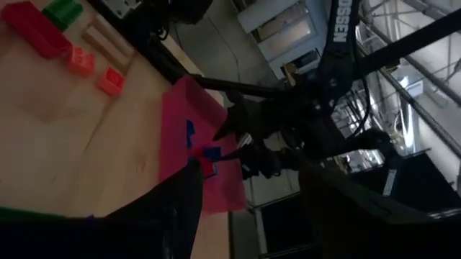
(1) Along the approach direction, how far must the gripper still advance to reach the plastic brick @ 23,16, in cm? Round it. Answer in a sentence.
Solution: The axial distance from the jaws to the plastic brick @ 23,16 is 21 centimetres.
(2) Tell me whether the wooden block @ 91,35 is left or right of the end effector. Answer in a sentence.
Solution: To center on the wooden block @ 91,35, the arm must translate left.
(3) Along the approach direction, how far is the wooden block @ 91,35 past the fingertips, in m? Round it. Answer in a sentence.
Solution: In the pointing direction, the distance still to close between the jaws and the wooden block @ 91,35 is 0.31 metres.
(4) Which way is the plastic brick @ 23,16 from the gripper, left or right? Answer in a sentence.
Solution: With respect to the fingers, the plastic brick @ 23,16 is located on the left.
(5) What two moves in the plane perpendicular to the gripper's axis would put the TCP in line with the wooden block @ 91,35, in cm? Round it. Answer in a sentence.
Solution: In the end effector's frame, pointing the fingers straight at the wooden block @ 91,35 calls for a shift of 24 centimetres to the left and 7 centimetres up.
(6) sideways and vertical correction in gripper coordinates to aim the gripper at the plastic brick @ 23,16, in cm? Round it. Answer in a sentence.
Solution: In the end effector's frame, pointing the fingers straight at the plastic brick @ 23,16 calls for a shift of 26 centimetres to the left and 9 centimetres up.
